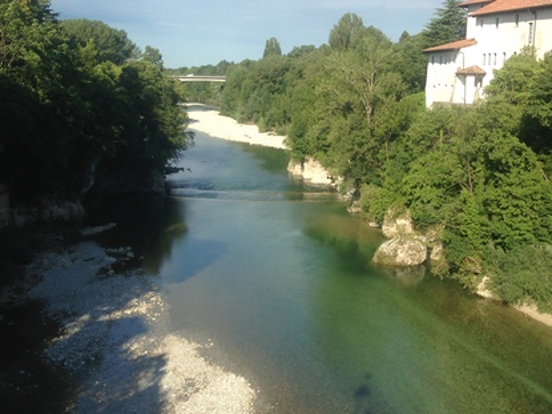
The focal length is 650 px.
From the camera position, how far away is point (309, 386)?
1918 centimetres

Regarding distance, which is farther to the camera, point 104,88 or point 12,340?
point 104,88

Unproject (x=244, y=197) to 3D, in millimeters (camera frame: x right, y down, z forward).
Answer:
(-2413, -718, 50220)

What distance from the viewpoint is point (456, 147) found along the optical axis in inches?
1254

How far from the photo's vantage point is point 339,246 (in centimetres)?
3595

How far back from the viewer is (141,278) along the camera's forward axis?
30.3 metres

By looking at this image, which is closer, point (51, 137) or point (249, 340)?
point (249, 340)

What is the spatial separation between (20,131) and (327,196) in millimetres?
26348

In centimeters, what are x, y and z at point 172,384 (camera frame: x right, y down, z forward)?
(-304, 524, 1946)

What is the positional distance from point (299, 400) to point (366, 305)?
28.3 ft

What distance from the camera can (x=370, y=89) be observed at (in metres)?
43.2

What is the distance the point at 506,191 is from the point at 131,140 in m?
30.4

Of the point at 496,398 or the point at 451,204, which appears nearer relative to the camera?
the point at 496,398

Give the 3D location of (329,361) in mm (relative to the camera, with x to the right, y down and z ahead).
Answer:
(1738, 5012, 20907)

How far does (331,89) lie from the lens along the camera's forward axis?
146 ft

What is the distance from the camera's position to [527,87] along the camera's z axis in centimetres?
2962

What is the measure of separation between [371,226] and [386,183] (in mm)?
2988

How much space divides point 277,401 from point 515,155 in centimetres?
1552

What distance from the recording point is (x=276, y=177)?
60107 mm

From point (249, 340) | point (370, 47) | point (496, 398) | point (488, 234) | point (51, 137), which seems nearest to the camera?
point (496, 398)

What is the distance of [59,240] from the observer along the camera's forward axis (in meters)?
35.8

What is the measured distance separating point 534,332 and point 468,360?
3.60 m

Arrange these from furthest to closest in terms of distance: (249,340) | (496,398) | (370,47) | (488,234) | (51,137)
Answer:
1. (370,47)
2. (51,137)
3. (488,234)
4. (249,340)
5. (496,398)
